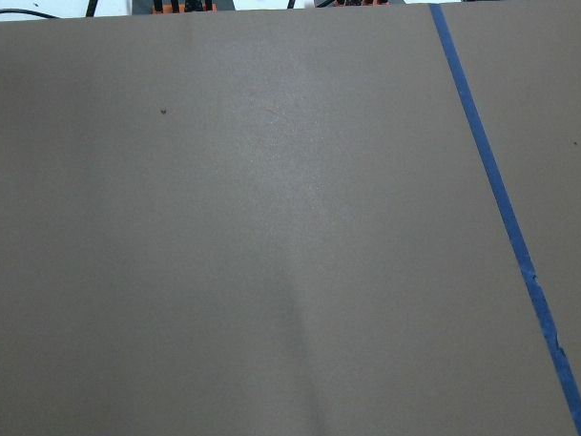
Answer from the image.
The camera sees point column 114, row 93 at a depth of 28 cm.
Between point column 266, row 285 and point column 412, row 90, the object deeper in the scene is point column 412, row 90.
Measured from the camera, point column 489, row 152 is 31 cm away.
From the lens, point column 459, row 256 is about 28 cm away.
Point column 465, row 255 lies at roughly 28 cm from the camera.
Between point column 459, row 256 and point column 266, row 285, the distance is 12 cm.
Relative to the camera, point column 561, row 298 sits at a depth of 28 cm.
